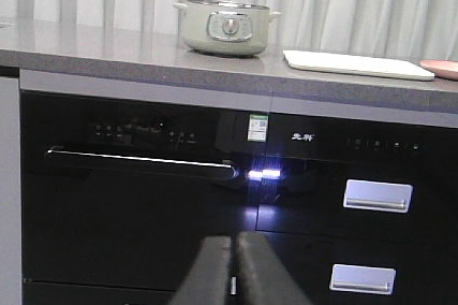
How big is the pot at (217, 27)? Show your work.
Real size ≈ 23.4 cm
Edges: (181, 24), (267, 32)
Size in the image = √((267 − 181)² + (32 − 24)²) = 86 px
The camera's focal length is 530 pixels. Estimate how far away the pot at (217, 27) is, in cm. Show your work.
Depth = focal length × real size ÷ size in the image = 530 × 23.4 ÷ 86 = 144.2 cm
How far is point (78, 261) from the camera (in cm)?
137.1
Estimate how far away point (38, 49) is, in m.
1.248
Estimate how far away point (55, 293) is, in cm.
140.1
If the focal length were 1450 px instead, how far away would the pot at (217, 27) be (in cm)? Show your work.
Depth = focal length × real size ÷ size in the image = 1450 × 23.4 ÷ 86 = 394.5 cm
